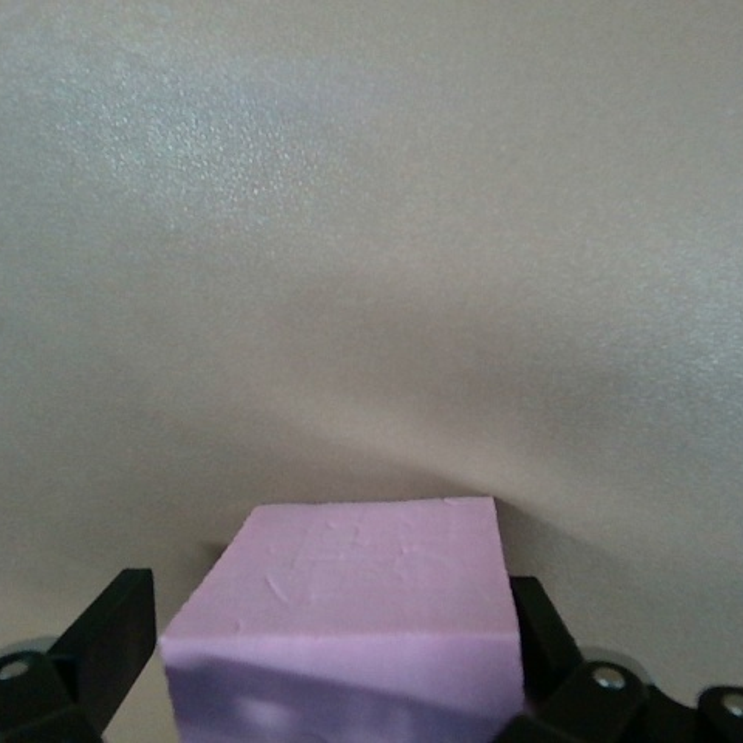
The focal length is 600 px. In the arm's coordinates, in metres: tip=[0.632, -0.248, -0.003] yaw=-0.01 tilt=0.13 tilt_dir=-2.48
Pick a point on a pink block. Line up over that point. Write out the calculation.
Pink block: pixel (349, 623)
Spot straight below the gripper: (332, 598)
Offset right in the picture ≈ 0.013 m
Offset up in the picture ≈ 0.027 m (as if seen from straight overhead; perspective puts the point's pixel below the landing spot)
Picture right, in the arm's axes = (cos(yaw), sin(yaw)) = (cos(-0.01), sin(-0.01)) = (1.000, -0.010)
Picture up, in the arm's axes = (-sin(yaw), cos(yaw)) = (0.010, 1.000)
Move = offset right × picture right + offset up × picture up = 0.013 × (1.000, -0.010) + 0.027 × (0.010, 1.000) = (0.013, 0.027) m
Goal = tip + move = (0.632, -0.248) + (0.013, 0.027) = (0.645, -0.221) m
Length of the move = √(0.013² + 0.027²) = 0.030 m
Lined up before moving (within 0.02 m)? 0.030 ≥ 0.02, so no
